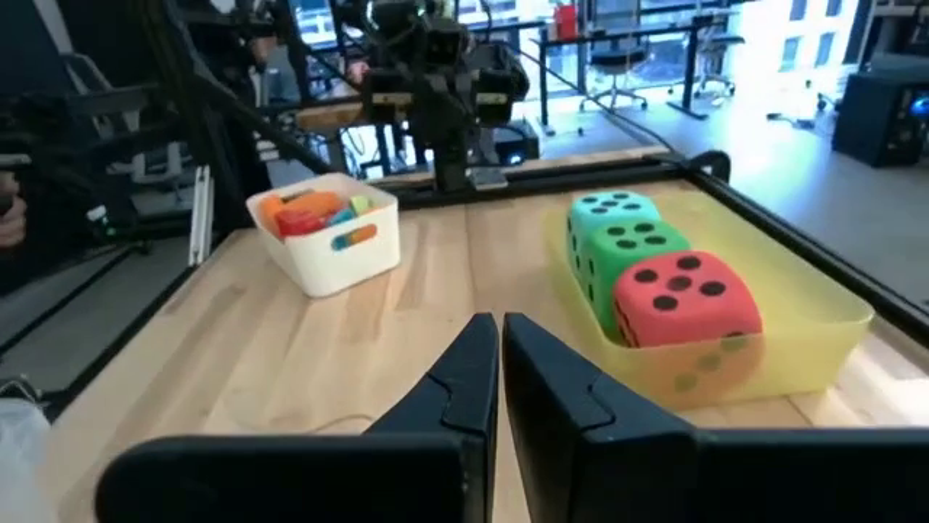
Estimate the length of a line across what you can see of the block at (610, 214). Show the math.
Real size ≈ 8.8 cm
Opposite edges: (567, 246), (638, 194)
Size in the image = √((638 - 567)² + (246 - 194)²) = 88 px
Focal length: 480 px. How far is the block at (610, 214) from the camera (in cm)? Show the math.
Distance = focal length · real size / size in the image = 480 · 8.8 / 88 = 48.0 cm
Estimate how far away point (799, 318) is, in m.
0.393
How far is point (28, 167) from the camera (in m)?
0.670
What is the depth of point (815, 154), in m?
3.077
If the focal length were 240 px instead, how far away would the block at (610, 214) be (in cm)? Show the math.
Distance = focal length · real size / size in the image = 240 · 8.8 / 88 = 24.0 cm
